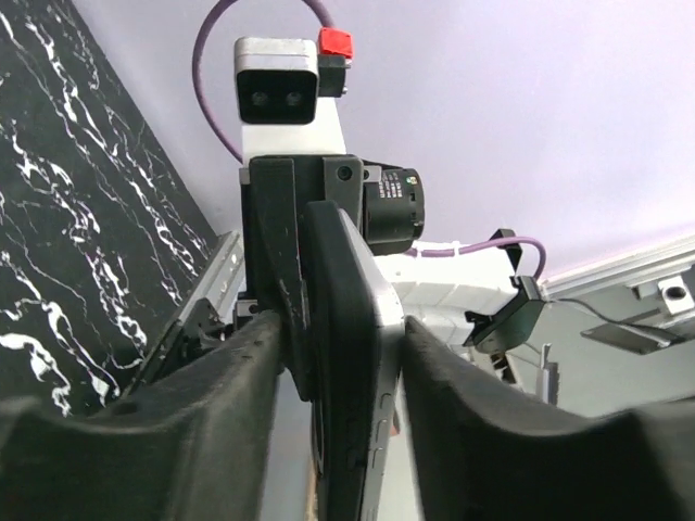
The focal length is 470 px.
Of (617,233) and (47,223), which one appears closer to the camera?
(47,223)

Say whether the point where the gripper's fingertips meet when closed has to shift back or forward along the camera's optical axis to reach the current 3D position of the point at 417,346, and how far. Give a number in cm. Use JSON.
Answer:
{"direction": "back", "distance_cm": 3.5}

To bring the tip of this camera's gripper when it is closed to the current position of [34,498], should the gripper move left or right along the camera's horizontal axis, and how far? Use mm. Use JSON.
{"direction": "left", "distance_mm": 23}

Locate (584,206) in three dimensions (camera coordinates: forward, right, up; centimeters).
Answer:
(74.1, 37.5, 8.5)

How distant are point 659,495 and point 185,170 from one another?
2.439ft

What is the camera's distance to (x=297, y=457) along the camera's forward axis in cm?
72.5

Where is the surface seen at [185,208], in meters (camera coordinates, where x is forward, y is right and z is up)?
(0.667, -0.231, 0.073)

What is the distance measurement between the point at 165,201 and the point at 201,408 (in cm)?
60.3

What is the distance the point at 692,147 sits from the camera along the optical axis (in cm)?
68.8

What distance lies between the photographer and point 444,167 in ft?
2.335

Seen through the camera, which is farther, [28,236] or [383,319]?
[28,236]

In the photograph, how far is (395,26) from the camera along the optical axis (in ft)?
2.021

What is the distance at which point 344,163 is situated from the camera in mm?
248

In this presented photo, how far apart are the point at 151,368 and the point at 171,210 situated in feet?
0.769

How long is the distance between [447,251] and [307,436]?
0.477 meters

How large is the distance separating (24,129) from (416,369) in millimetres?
478

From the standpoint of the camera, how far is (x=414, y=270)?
436 millimetres

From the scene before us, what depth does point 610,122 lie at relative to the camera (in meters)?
0.673

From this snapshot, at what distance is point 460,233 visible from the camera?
2.523 feet

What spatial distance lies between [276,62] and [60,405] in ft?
1.059

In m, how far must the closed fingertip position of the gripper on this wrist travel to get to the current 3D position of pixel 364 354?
0.023

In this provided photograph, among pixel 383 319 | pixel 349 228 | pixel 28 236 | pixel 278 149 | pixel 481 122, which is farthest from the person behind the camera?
pixel 481 122

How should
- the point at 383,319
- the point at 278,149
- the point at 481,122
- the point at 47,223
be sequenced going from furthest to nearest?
the point at 481,122 > the point at 47,223 > the point at 278,149 > the point at 383,319

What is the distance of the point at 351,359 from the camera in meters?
0.129

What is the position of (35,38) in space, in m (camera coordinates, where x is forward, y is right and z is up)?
(0.494, -0.332, 0.236)

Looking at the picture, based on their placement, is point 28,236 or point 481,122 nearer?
point 28,236

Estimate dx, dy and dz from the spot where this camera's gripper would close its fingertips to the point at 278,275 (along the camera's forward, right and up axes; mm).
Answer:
(80, -30, 12)
